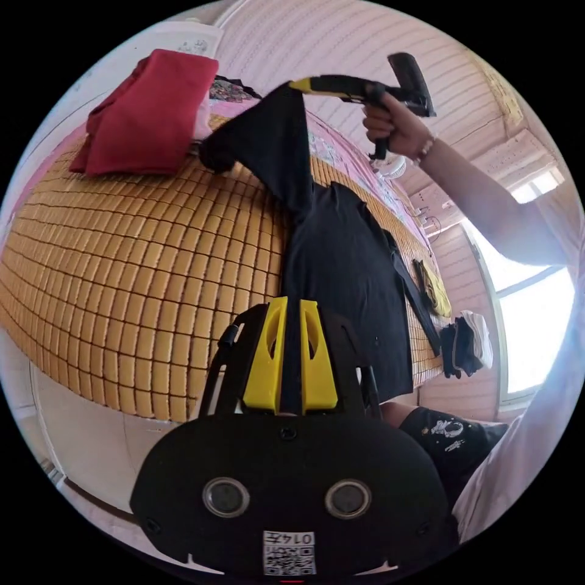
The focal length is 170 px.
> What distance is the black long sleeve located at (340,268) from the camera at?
Around 38.2 centimetres.
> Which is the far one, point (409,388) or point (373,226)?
Point (373,226).
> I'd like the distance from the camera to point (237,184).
Around 30.9 centimetres.
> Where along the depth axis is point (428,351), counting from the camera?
Around 56.5 centimetres.
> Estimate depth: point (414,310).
Around 56.1 centimetres.
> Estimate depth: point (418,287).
Around 65.8 centimetres.
